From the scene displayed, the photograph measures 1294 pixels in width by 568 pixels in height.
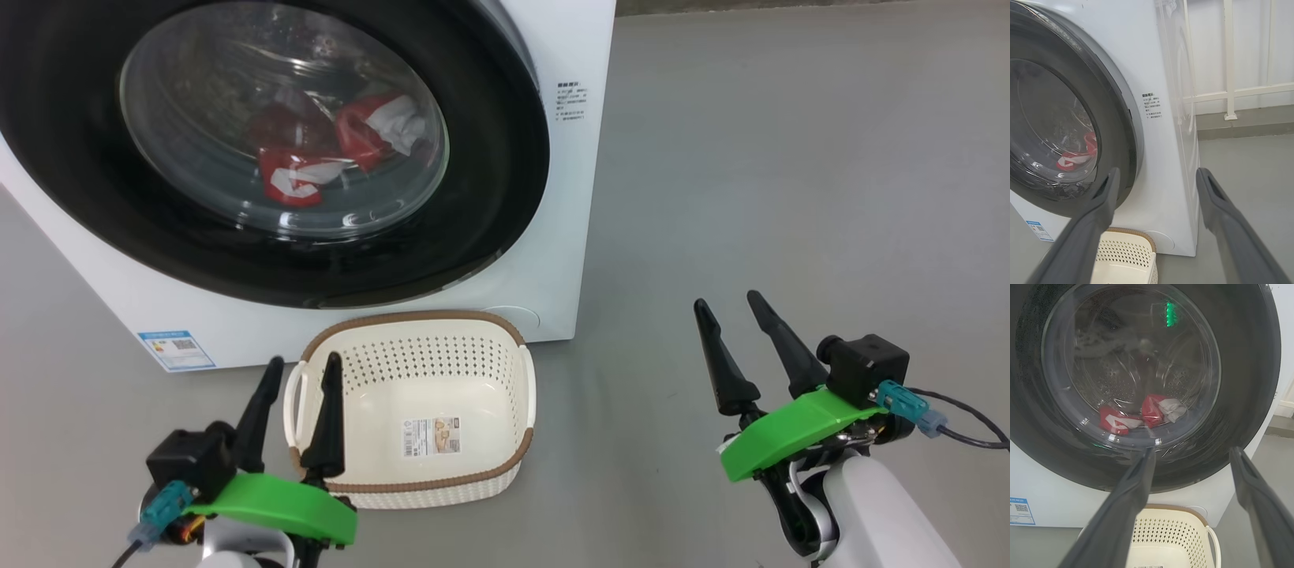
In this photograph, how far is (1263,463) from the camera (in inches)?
40.15

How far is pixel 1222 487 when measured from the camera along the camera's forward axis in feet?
1.650

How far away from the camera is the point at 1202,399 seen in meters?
0.415

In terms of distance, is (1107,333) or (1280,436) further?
(1280,436)

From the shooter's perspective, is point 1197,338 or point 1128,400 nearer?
point 1197,338

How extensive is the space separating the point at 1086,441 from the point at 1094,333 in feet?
0.697

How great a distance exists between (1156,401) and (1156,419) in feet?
0.150

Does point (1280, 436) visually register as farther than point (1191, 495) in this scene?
Yes

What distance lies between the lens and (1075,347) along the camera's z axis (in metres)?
0.406

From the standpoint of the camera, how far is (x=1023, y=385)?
36.3 cm

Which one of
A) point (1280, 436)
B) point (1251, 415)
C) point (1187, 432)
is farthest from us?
point (1280, 436)

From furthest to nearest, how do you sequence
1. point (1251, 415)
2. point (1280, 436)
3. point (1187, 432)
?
point (1280, 436)
point (1187, 432)
point (1251, 415)

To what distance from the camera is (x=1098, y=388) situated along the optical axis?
47.8 cm

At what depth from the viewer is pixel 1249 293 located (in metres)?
0.249

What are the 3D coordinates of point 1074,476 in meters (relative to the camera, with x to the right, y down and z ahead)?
(-0.158, 0.105, 0.431)

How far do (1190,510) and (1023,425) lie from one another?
1.404 ft

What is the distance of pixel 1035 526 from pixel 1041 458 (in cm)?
33.2

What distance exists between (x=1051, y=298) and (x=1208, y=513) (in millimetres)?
613

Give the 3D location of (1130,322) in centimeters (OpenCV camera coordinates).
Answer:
(-3.8, -19.0, 37.4)

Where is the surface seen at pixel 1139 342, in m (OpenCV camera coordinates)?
(-0.024, -0.169, 0.407)

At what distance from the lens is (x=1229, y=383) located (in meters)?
0.330

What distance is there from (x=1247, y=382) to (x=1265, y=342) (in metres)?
0.069

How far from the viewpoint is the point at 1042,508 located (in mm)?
545
